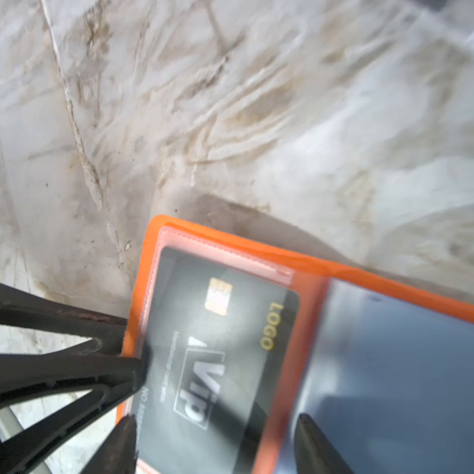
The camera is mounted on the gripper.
Would moving the gripper 32 mm in its pointing direction leave it still before the black card seen at (210, 366)? (yes/no)
=> No.
Give the two-axis move, ignoring depth, that centers the gripper on the black card seen at (210, 366). Reply in plain English.
=> 1 mm left and 8 mm up in the gripper's own frame.
